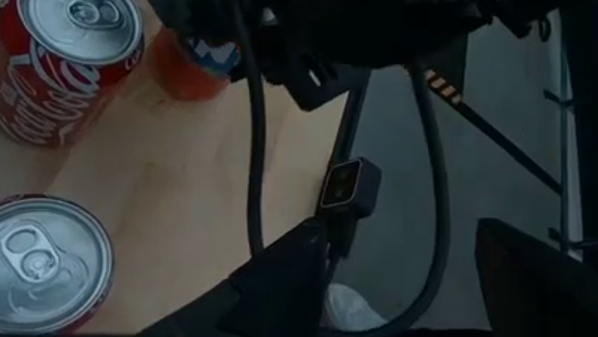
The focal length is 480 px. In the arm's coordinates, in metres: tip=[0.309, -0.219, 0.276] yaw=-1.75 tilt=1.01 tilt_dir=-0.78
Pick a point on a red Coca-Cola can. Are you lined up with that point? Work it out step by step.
Red Coca-Cola can: at (69, 32)
Spot straight below the gripper: (78, 327)
Offset right in the image ≈ -0.061 m
Offset up in the image ≈ 0.121 m
Image right, in the arm's axes = (cos(yaw), sin(yaw)) = (cos(-1.75), sin(-1.75)) = (-0.178, -0.984)
Image up, in the arm's axes = (-sin(yaw), cos(yaw)) = (0.984, -0.178)
Move = offset right * image right + offset up * image up = -0.061 * (-0.178, -0.984) + 0.121 * (0.984, -0.178) = (0.130, 0.038) m
Target = tip + move = (0.309, -0.219) + (0.130, 0.038) = (0.439, -0.181) m
Length of the move = sqrt(0.130^2 + 0.038^2) = 0.135 m
Lined up (within 0.02 m)? 0.135 >= 0.02, so no
